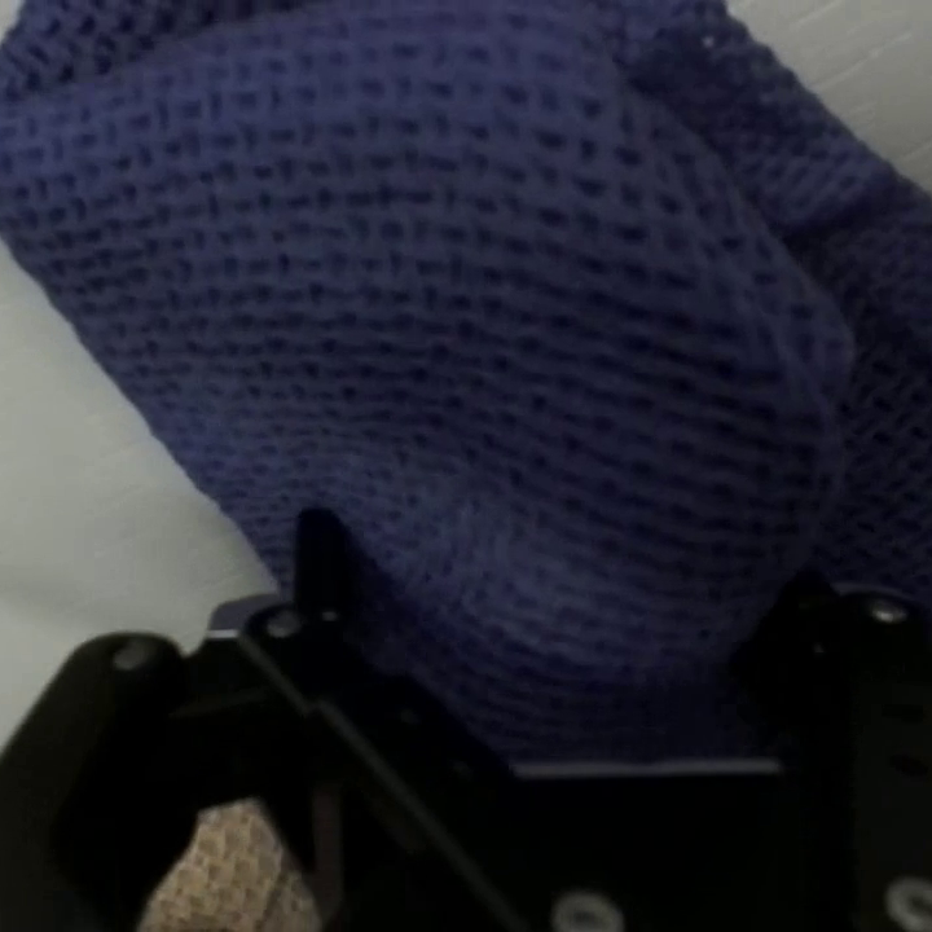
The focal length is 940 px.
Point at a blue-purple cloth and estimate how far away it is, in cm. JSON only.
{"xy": [506, 289], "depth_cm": 11.6}
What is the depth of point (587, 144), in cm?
10.7
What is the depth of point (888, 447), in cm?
14.2
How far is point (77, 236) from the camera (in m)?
0.131
